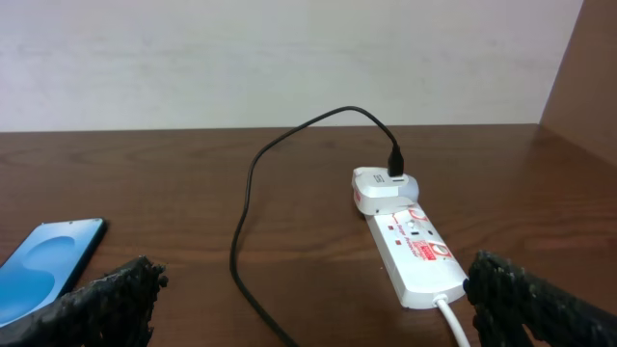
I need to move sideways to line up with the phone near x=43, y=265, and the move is 25.3 cm left.
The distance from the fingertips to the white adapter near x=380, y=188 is 26.2 cm.
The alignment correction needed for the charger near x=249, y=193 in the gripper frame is 7.7 cm left and 12.5 cm down.
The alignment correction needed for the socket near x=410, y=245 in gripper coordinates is 10.3 cm right and 12.4 cm down.
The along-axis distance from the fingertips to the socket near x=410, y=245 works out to 18.2 cm.
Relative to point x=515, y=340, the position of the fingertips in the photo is higher.
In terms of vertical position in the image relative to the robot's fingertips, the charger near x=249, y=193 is further up.
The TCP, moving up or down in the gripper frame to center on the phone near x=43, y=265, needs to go 13.4 cm down.
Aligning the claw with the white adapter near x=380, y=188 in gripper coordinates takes 8.0 cm right and 8.7 cm down.
